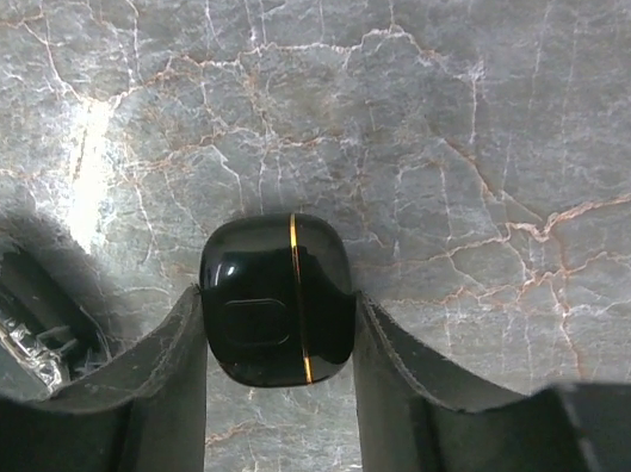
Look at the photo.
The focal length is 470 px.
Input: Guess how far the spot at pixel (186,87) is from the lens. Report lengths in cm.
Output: Around 13.3 cm
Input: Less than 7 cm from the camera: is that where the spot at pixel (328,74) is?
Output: No
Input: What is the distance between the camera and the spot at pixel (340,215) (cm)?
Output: Around 14.5 cm
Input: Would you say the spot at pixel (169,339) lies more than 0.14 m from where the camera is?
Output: No
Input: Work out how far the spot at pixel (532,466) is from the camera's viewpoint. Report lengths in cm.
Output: Around 4.5 cm
